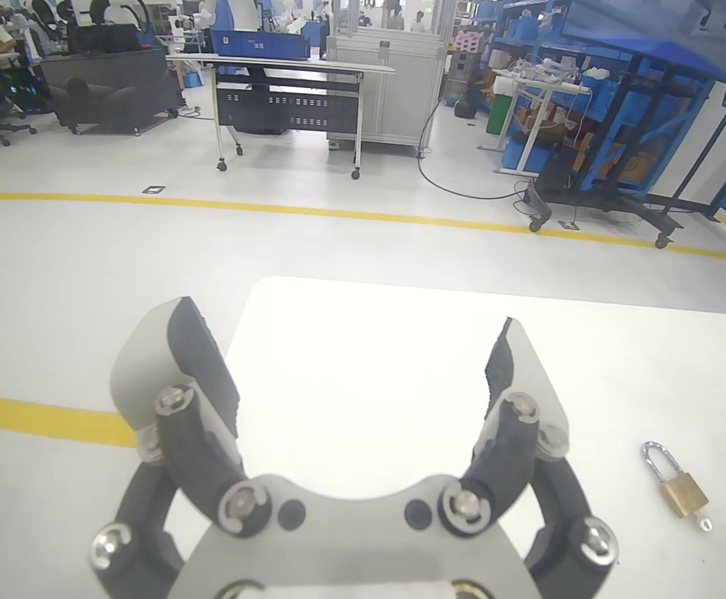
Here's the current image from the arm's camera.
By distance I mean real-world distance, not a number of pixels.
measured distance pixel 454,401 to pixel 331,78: 8.8 feet.
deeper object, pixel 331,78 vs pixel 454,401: Pixel 331,78.
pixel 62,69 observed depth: 8.3 feet.
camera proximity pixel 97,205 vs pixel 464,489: Pixel 464,489.
